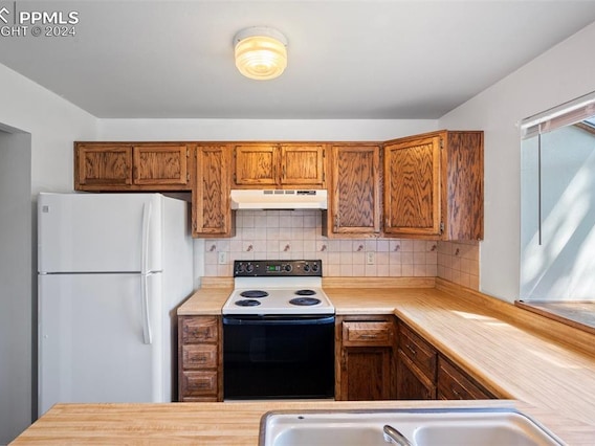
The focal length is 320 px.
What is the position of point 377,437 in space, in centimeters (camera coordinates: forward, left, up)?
(88, -22, -58)

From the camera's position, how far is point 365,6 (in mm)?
1304

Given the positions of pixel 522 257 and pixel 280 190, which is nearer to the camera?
pixel 522 257

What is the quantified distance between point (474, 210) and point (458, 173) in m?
0.28

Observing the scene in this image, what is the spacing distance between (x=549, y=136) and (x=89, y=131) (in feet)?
10.3

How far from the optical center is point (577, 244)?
5.73ft

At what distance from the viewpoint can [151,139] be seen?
2.67m

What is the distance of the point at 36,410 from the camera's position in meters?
1.95

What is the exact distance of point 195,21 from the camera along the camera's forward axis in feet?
4.44

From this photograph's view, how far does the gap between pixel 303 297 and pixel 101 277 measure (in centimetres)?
137

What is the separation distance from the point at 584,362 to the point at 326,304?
134 cm

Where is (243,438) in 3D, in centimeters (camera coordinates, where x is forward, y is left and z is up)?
(81, 14, -55)

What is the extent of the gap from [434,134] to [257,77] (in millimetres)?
1316

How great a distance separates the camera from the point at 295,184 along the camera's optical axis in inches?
98.4

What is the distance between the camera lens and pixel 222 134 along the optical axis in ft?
8.85

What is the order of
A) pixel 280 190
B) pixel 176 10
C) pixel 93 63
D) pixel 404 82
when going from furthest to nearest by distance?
pixel 280 190
pixel 404 82
pixel 93 63
pixel 176 10

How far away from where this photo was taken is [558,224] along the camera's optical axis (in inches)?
70.7

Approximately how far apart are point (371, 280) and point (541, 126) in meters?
1.61

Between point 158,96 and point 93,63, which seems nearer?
point 93,63

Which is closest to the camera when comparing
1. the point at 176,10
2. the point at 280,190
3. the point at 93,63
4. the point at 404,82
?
the point at 176,10

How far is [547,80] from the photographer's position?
168cm

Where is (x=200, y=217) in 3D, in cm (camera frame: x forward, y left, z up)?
(244, 76, 4)

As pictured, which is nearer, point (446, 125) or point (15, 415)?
point (15, 415)
